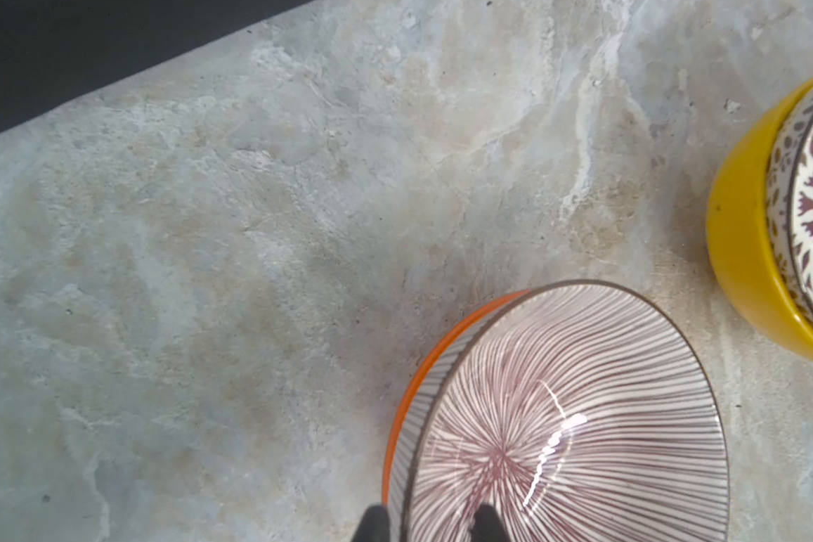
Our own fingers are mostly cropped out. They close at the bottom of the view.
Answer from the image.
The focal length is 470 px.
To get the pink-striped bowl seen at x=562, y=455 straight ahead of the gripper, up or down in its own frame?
down

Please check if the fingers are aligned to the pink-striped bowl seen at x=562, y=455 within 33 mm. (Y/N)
N

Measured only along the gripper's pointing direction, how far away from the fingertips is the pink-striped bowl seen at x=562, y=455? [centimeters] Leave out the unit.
5.8

